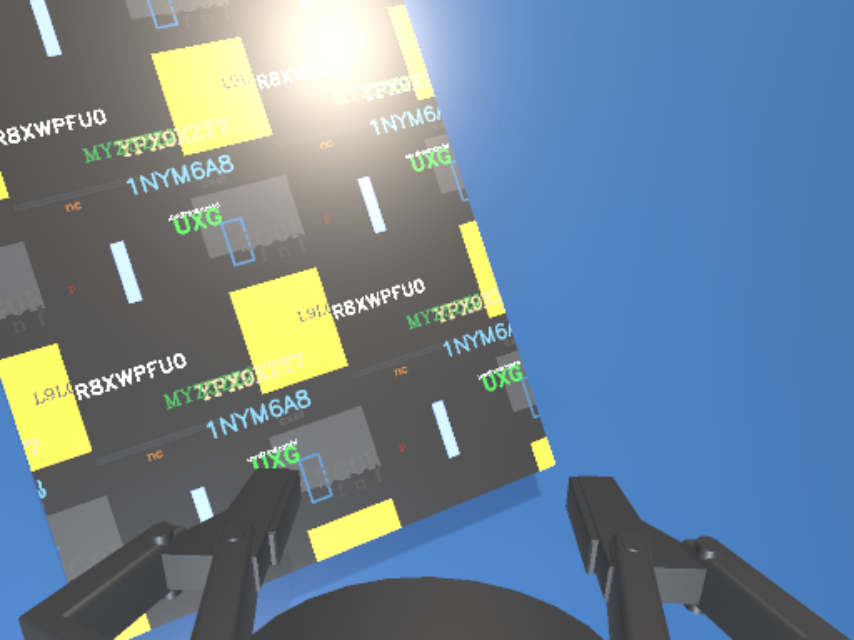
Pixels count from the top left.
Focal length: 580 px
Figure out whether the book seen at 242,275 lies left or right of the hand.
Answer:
Left.
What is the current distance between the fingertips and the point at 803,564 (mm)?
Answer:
180 millimetres.
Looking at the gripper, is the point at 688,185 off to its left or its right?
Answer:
Right.
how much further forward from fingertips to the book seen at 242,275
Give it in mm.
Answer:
50 millimetres.
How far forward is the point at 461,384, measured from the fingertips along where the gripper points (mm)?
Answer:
51 millimetres.
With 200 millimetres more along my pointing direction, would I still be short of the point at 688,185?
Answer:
No.
